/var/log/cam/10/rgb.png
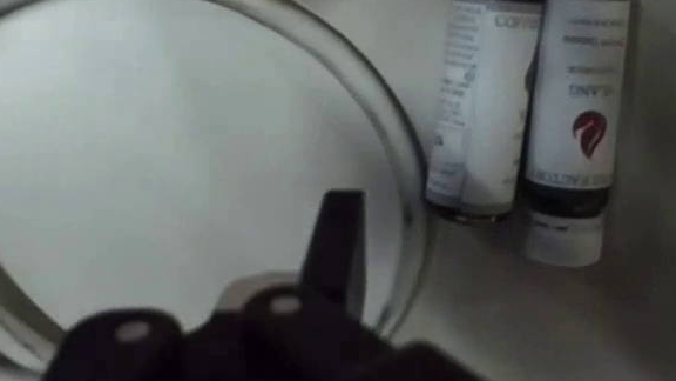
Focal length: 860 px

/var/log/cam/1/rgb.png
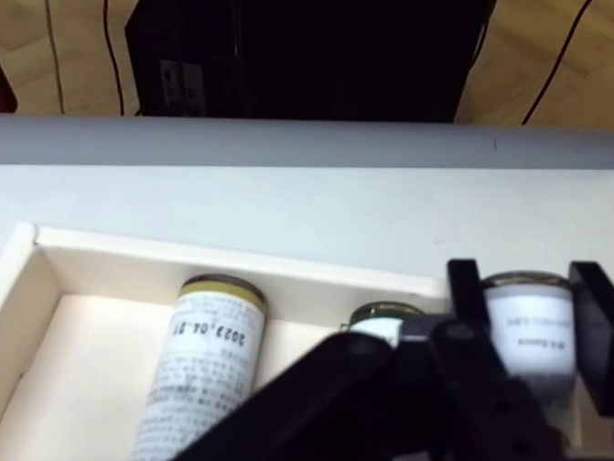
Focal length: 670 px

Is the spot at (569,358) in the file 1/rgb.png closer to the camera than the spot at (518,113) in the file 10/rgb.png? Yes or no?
Yes.

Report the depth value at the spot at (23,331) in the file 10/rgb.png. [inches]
9.1 inches.

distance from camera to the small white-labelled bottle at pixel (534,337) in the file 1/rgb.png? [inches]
5.6 inches.

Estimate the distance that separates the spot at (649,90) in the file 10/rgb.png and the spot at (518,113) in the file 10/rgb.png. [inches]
2.1 inches.

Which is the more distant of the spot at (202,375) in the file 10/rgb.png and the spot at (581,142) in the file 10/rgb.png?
The spot at (581,142) in the file 10/rgb.png.

